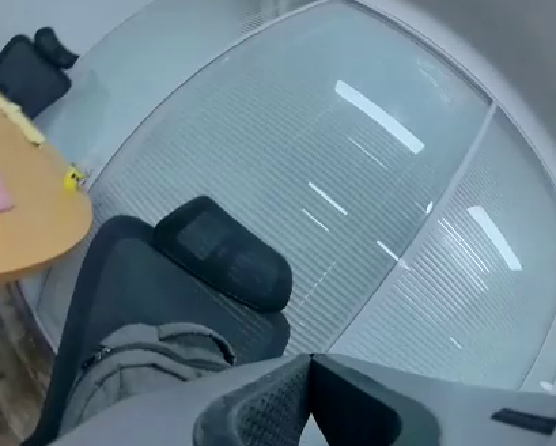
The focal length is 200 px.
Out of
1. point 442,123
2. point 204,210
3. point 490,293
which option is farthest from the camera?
point 442,123

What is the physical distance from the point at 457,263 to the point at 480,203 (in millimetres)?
300

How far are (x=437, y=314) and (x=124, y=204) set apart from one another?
1.217m

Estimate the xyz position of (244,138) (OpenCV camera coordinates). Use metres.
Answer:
(-0.123, -0.301, 0.718)

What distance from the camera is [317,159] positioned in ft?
2.275

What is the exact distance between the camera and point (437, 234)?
615 mm

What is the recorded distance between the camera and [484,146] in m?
0.673

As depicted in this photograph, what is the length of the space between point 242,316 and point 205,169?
495mm

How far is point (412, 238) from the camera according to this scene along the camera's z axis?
0.619m

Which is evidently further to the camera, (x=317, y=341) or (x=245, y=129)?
(x=245, y=129)

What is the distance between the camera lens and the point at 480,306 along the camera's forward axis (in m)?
0.545

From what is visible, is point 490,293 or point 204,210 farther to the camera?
point 490,293

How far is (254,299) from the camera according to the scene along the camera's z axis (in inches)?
19.73

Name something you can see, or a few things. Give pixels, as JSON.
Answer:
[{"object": "bag", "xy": [143, 363]}]

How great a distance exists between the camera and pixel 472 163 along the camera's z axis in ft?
2.158

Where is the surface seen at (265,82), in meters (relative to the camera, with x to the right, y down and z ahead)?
(-0.061, -0.564, 0.763)

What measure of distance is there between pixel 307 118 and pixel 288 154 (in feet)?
0.543

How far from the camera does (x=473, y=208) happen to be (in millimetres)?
622
